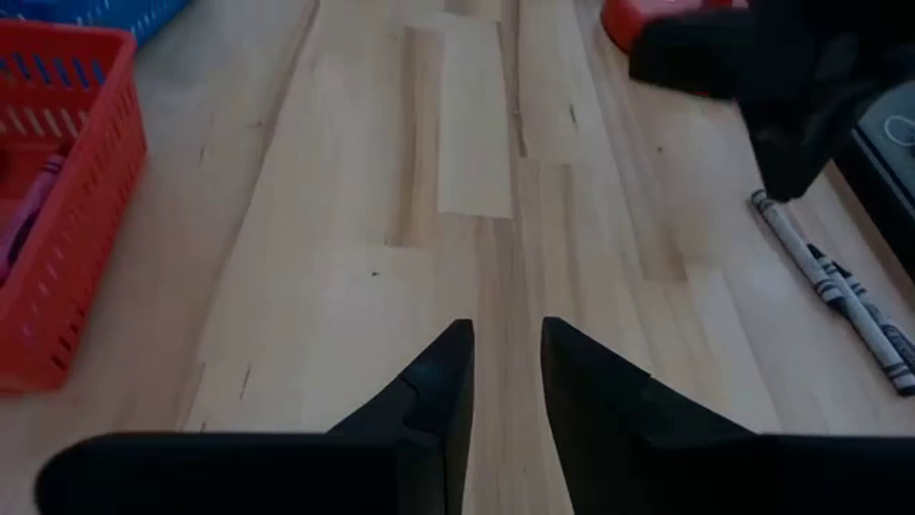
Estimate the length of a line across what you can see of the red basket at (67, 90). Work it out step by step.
True size: about 13.6 cm
Edges: (72, 27), (72, 358)
Apparent size = 358 - 27 = 331 px
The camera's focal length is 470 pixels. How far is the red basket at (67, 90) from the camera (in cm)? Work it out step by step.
Depth = focal length * true size / apparent size = 470 * 13.6 / 331 = 19.3 cm
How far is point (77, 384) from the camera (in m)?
0.169
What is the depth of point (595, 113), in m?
0.321
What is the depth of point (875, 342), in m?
0.242
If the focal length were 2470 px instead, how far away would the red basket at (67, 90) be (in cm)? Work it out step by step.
Depth = focal length * true size / apparent size = 2470 * 13.6 / 331 = 101.5 cm
